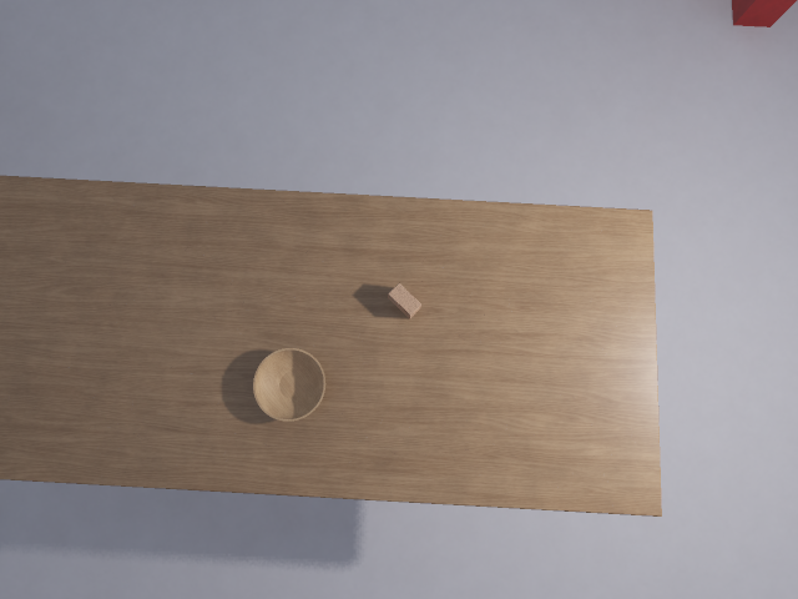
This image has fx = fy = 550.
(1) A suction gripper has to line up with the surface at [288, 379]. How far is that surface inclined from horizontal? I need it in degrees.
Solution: 1°
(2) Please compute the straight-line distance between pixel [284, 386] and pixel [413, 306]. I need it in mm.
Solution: 306 mm
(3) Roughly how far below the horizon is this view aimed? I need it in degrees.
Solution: 80°
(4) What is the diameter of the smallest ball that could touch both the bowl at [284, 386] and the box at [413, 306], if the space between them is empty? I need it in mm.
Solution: 191 mm
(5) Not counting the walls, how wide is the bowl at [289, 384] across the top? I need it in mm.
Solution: 134 mm
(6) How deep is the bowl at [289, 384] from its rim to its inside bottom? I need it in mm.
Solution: 39 mm
